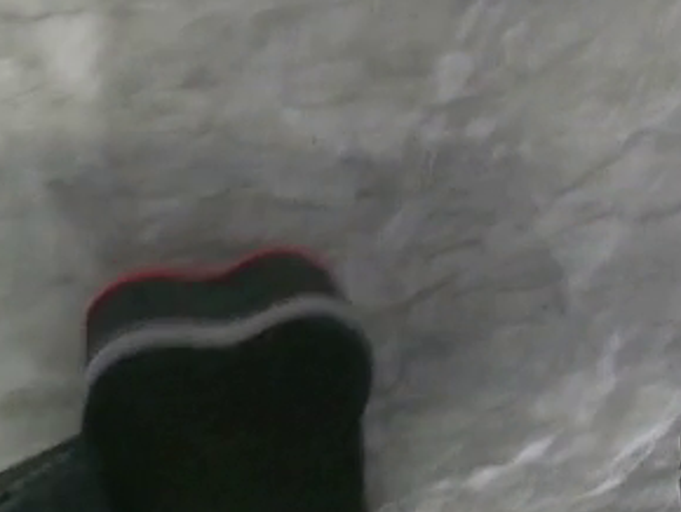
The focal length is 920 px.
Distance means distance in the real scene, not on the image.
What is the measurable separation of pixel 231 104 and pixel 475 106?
37mm

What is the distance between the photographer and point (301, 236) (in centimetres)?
14.7

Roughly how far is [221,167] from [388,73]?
0.094 feet

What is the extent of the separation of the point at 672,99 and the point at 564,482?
0.08 metres

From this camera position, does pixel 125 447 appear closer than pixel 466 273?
Yes

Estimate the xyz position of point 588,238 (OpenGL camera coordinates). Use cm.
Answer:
(4.3, 0.3, -15.7)

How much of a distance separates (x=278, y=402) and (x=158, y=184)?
0.04m

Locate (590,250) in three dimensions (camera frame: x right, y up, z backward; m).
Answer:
(0.044, 0.001, -0.158)

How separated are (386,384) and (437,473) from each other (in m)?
0.02

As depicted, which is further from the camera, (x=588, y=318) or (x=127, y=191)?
(x=588, y=318)

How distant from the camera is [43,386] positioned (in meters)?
0.15

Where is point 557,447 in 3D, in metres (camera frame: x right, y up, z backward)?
(0.042, -0.037, -0.174)

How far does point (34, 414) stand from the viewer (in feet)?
0.49

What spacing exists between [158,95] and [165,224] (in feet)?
0.06

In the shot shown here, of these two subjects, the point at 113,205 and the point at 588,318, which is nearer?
the point at 113,205

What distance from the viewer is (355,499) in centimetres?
15.1

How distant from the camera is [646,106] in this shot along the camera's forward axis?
0.15m

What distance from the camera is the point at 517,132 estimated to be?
5.80 inches

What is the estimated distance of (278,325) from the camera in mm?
131

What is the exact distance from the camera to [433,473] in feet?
0.56

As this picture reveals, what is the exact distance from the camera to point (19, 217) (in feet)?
0.46
